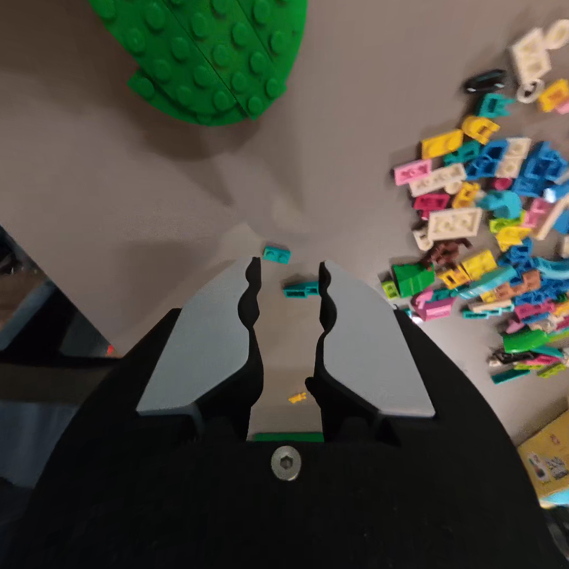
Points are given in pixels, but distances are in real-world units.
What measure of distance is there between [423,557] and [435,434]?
0.93 inches

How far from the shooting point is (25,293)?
1130 millimetres

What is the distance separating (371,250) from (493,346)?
164mm

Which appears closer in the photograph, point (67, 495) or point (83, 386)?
point (67, 495)

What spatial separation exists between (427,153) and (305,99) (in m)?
0.061

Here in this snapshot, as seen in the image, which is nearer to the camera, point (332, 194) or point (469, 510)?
point (469, 510)

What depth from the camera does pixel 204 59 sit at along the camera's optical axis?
79 mm

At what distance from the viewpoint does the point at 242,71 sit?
8.3 centimetres

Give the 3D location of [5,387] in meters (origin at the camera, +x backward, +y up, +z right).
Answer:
(-0.321, -0.122, -0.331)

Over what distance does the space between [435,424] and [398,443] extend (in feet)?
0.035

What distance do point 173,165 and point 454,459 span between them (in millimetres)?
151

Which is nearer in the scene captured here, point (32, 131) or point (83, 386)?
point (32, 131)

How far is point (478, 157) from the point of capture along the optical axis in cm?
11.8

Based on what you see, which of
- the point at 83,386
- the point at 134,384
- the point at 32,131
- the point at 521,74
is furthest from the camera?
the point at 83,386

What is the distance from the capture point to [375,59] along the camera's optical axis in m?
0.100

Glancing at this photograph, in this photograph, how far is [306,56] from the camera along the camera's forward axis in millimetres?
101

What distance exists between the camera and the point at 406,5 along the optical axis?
0.090 meters

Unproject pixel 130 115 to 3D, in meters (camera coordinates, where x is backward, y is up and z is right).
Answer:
(-0.116, 0.075, -0.067)

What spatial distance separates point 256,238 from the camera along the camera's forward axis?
158mm

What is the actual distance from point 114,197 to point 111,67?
0.059 meters

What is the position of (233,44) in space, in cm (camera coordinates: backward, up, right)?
(-7.8, 7.2, -1.5)

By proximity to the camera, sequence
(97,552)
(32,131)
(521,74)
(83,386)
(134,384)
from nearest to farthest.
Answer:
(97,552) < (134,384) < (521,74) < (32,131) < (83,386)

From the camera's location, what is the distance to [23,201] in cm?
14.4
